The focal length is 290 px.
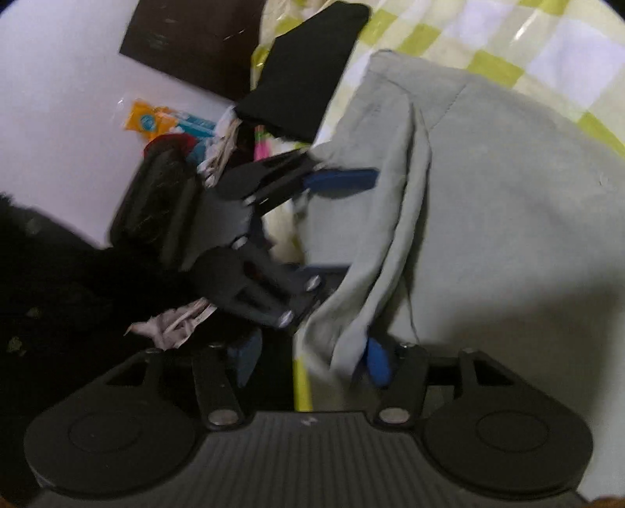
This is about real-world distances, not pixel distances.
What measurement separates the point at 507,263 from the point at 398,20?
294 millimetres

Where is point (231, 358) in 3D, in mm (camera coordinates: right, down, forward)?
(-26, 32, 93)

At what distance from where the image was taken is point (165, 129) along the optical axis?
100.8 cm

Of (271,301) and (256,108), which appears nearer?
(271,301)

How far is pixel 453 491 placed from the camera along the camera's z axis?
32mm

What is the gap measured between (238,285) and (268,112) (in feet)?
0.932

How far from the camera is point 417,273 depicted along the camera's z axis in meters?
0.152

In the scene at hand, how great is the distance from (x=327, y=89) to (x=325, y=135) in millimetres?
74

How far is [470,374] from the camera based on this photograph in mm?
70

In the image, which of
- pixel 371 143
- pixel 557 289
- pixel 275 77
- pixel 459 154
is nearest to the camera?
pixel 557 289

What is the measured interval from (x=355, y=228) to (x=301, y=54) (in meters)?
0.299

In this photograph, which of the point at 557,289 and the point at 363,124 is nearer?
the point at 557,289

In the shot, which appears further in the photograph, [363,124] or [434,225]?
[363,124]

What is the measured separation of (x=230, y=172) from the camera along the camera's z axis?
23.9 centimetres

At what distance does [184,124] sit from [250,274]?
3.642 feet

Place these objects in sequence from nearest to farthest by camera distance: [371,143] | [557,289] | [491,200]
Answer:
[557,289] → [491,200] → [371,143]

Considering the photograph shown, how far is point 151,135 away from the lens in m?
1.004

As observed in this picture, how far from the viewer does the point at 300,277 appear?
0.578 feet

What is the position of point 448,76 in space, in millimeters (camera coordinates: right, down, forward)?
(92, -122, 145)

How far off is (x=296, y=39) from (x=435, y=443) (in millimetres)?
469

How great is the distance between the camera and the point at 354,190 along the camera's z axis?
0.681ft

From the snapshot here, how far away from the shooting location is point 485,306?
4.33 inches

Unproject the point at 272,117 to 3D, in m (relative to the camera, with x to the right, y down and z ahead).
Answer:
(-0.048, -0.196, 0.354)
